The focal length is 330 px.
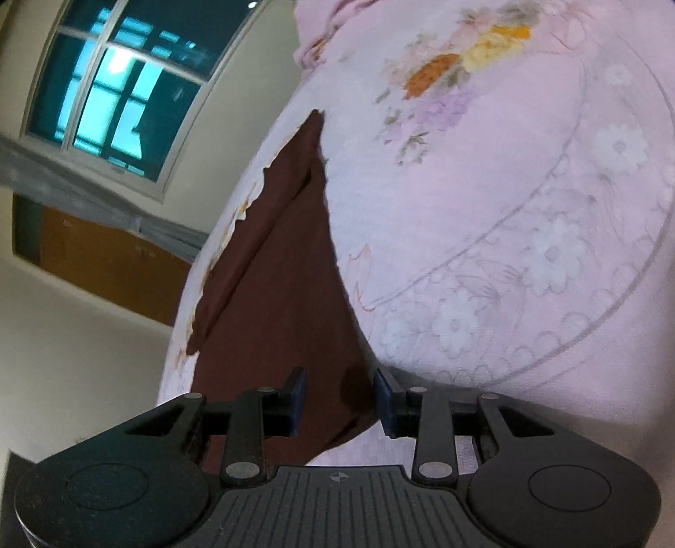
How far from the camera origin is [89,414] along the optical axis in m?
1.836

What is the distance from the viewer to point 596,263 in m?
0.092

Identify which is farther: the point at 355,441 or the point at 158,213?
the point at 158,213

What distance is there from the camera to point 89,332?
2244 mm

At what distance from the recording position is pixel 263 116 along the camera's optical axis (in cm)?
181.3

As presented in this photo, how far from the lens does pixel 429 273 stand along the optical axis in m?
0.165

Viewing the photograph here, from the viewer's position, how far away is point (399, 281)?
0.182 meters

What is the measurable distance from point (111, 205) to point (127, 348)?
1286mm

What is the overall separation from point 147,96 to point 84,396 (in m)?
2.256

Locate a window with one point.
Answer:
(119, 94)

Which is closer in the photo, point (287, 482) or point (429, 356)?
point (287, 482)

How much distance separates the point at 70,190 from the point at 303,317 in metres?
2.397

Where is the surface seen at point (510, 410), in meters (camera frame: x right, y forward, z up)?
(0.047, 0.075, -0.037)

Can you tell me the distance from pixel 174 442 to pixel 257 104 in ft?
6.747

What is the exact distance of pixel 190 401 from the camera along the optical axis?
81 mm

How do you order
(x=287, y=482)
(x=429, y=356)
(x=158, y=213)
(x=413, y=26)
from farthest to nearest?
(x=158, y=213) > (x=413, y=26) > (x=429, y=356) > (x=287, y=482)

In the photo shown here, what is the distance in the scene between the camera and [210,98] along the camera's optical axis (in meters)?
1.704

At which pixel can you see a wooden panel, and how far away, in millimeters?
(106,266), 2245 millimeters

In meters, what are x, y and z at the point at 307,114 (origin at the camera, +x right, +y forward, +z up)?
(-0.063, 0.627, 0.332)

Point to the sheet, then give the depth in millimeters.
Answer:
(515, 212), 133 millimeters
